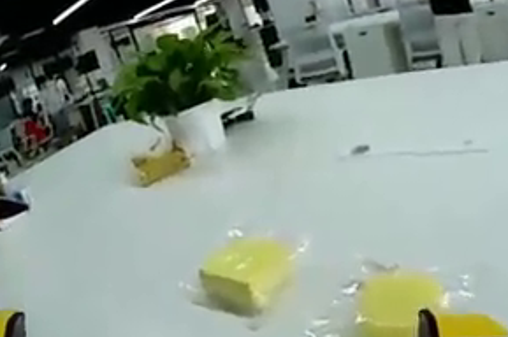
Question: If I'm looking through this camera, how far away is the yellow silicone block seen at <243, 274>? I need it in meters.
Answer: 0.390

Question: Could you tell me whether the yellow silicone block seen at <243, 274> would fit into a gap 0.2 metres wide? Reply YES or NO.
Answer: YES

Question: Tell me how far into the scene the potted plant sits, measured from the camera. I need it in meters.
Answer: 0.916

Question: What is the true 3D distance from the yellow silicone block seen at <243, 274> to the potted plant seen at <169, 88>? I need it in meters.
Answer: 0.623

